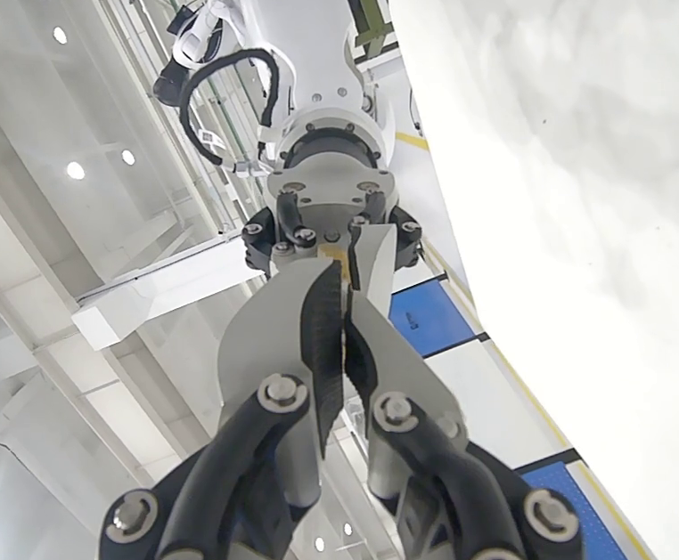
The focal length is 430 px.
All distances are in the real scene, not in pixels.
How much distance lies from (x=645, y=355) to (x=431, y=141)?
49.3cm

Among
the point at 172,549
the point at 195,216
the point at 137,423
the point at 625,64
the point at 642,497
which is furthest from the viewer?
the point at 195,216

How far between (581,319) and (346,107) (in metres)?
0.279

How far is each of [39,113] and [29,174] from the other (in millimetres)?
627

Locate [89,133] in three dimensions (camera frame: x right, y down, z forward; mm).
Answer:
(-2613, -1538, 4529)

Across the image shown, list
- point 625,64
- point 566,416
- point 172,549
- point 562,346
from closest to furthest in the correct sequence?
point 172,549 < point 625,64 < point 562,346 < point 566,416

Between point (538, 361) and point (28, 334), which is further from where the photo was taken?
point (28, 334)

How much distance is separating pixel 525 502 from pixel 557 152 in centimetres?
31.2

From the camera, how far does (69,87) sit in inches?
173.30

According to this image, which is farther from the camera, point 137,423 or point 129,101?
point 129,101

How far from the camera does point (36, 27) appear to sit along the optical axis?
412.2 centimetres

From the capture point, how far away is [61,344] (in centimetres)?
365.9

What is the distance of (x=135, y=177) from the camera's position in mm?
5101

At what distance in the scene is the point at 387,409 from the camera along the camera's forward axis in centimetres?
8.5

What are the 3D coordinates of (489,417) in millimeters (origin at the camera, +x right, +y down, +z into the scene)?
(1047, 963, 2879)

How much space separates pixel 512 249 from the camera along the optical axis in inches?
19.67

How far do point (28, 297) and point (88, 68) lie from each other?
8.819 ft

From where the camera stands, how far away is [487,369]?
3.333 metres

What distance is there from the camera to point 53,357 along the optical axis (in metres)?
3.690

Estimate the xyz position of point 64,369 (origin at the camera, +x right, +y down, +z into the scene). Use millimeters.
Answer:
(-2428, 785, 3744)

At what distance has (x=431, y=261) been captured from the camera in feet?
16.731

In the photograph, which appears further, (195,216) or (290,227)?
(195,216)

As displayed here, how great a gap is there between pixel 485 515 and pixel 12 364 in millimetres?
4359
